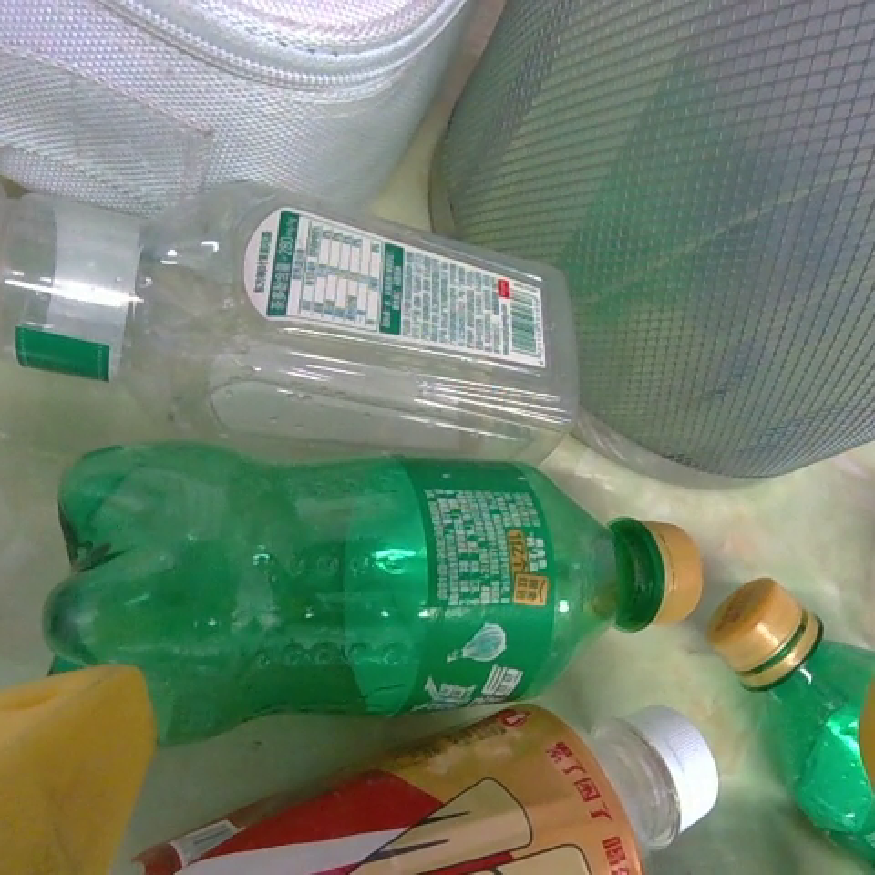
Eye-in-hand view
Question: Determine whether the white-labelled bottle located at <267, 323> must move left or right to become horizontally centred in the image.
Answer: Right.

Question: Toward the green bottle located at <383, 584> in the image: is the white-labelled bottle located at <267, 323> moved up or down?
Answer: Down.

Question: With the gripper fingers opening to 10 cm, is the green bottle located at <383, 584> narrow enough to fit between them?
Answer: Yep.

